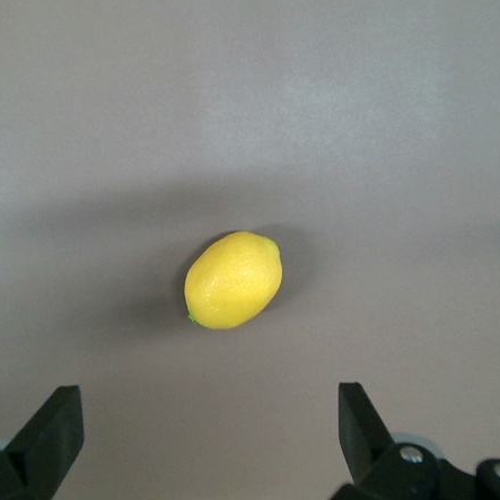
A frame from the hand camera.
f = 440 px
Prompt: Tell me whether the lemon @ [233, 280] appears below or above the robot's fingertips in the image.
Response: The lemon @ [233, 280] appears above the robot's fingertips in the image.

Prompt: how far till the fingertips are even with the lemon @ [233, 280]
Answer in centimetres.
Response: Something like 16.4 centimetres.

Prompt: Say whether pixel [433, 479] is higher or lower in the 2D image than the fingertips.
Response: In the 2D image, pixel [433, 479] appears lower than the fingertips.

